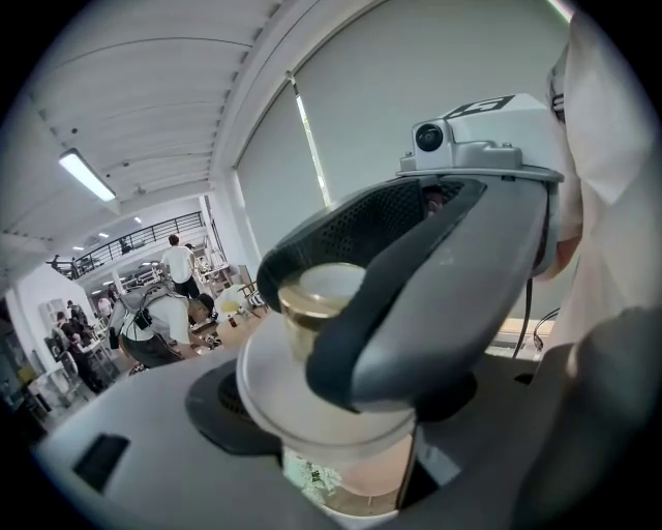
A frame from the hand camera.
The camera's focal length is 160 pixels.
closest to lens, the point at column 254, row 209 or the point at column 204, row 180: point at column 254, row 209
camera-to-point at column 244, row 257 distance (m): 2.39
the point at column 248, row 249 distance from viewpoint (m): 2.32
